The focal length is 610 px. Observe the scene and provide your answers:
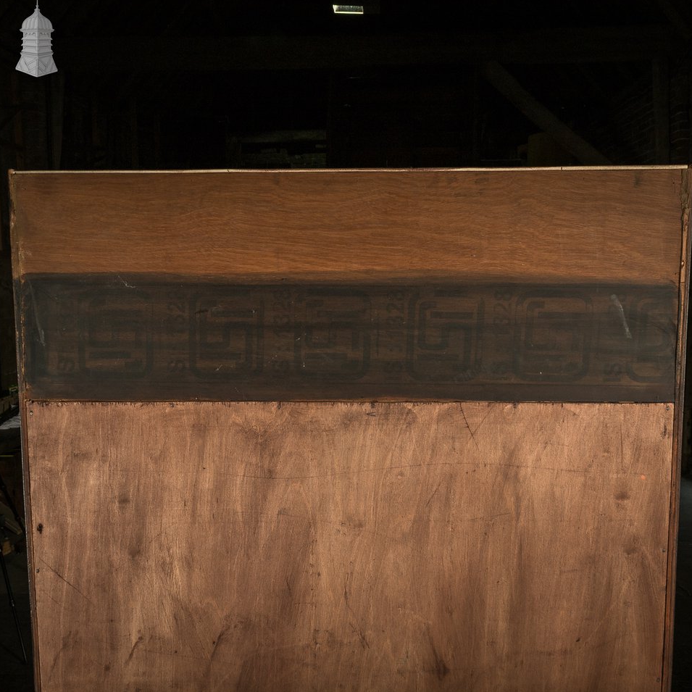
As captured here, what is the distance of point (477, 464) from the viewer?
1342 mm

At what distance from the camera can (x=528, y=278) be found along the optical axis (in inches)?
51.4

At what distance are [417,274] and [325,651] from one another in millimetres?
866

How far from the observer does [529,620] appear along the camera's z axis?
4.44 feet

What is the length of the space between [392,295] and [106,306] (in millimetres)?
618

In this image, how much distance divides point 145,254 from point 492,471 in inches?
35.0

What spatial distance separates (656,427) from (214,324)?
99 cm

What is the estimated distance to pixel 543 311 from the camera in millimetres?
1315

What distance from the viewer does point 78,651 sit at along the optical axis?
136 cm

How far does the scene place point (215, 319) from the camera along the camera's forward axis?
1.32 m

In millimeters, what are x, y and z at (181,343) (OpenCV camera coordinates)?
(-359, -5, 1325)

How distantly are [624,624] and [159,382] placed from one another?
116 cm

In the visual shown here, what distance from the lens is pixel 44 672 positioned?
137 cm

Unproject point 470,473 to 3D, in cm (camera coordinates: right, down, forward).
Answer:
(27, 28, 134)

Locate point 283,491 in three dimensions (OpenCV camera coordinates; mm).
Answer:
(-138, 323, 1348)

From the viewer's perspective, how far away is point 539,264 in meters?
1.30

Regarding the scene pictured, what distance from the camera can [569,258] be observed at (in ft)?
4.26

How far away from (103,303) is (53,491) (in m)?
0.43
